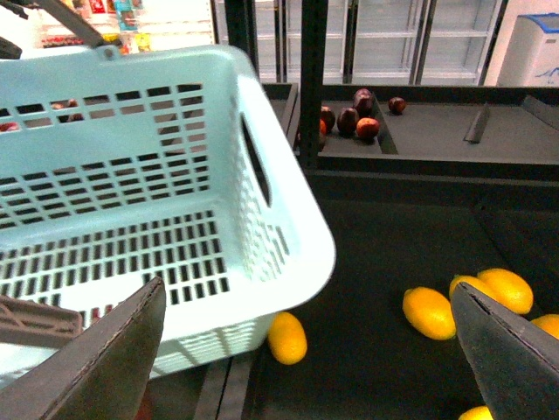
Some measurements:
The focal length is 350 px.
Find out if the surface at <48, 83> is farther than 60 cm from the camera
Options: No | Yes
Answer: No
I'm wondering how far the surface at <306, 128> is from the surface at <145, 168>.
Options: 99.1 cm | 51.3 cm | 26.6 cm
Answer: 51.3 cm
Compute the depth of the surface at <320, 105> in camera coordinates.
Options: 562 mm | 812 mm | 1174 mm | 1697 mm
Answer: 812 mm
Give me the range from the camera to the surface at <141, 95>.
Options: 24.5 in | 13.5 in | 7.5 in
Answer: 13.5 in
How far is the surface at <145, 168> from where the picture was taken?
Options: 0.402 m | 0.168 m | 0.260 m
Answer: 0.402 m
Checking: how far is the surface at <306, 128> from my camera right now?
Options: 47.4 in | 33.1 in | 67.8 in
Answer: 33.1 in
